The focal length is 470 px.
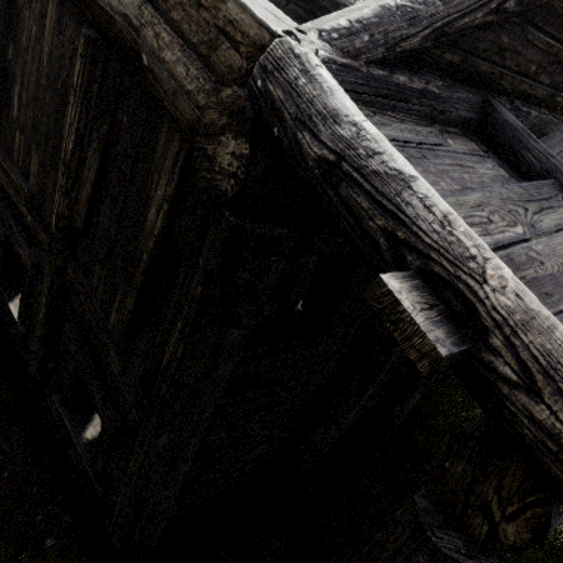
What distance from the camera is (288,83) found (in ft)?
8.33

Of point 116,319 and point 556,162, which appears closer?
point 556,162

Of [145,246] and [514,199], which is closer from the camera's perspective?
[514,199]

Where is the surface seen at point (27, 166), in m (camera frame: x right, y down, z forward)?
(-3.05, -1.33, 5.60)

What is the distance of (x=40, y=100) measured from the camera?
5081mm

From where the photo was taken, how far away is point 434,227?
2107 millimetres

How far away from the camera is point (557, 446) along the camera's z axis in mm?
1779

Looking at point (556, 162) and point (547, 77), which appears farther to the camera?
point (547, 77)

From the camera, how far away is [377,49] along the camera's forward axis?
3005 mm

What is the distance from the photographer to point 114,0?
12.4 feet

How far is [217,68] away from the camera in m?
3.02

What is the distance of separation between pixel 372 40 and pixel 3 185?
5.19 metres

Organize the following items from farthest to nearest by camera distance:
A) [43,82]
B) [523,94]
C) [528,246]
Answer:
[43,82] → [523,94] → [528,246]

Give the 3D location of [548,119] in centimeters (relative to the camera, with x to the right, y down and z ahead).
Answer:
(254, -151, 507)

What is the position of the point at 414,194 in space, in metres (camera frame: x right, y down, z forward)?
(0.57, -0.36, 2.20)

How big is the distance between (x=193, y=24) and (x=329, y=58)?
101 centimetres

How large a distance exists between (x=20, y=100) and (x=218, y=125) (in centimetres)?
389

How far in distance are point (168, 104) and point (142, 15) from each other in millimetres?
740

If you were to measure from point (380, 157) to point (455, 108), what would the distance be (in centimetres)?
182

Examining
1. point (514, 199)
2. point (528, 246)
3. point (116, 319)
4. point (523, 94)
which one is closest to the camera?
point (528, 246)

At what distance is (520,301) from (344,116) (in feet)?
3.85

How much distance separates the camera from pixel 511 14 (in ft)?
11.4

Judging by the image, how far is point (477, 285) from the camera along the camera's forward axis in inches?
78.3
